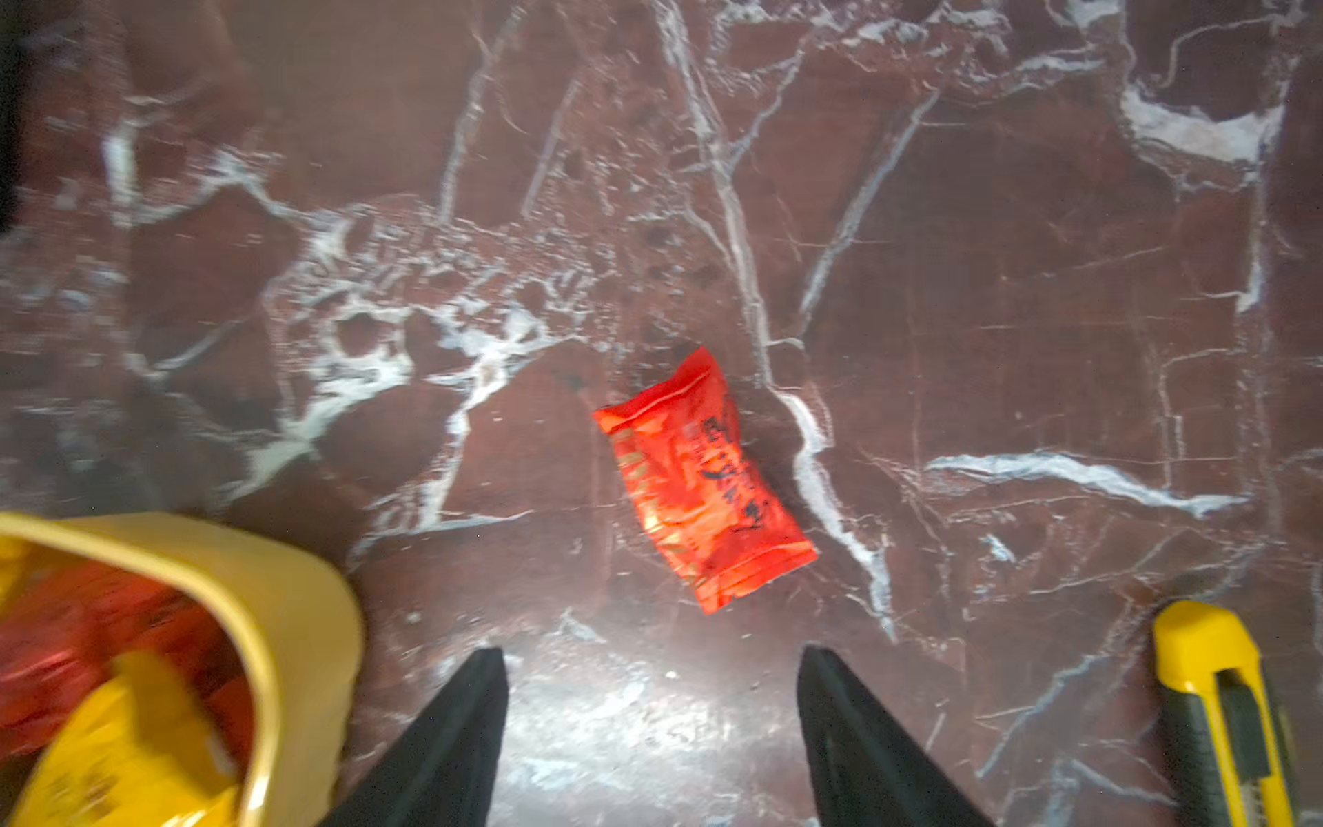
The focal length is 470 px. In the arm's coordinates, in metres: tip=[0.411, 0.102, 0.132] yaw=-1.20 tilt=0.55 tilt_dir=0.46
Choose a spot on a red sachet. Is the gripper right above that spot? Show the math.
Red sachet: at (719, 524)
Spot straight below the gripper: (663, 560)
Offset right in the image ≈ 0.022 m
Offset up in the image ≈ 0.015 m
Image right, in the arm's axes = (cos(yaw), sin(yaw)) = (cos(-1.20), sin(-1.20)) = (0.362, -0.932)
Image up, in the arm's axes = (-sin(yaw), cos(yaw)) = (0.932, 0.362)
Move = offset right × image right + offset up × image up = 0.022 × (0.362, -0.932) + 0.015 × (0.932, 0.362) = (0.022, -0.015) m
Target = tip + move = (0.411, 0.102) + (0.022, -0.015) = (0.433, 0.087) m
Distance to move = √(0.022² + (-0.015)²) = 0.027 m
Lined up (within 0.02 m)? 0.027 ≥ 0.02, so no
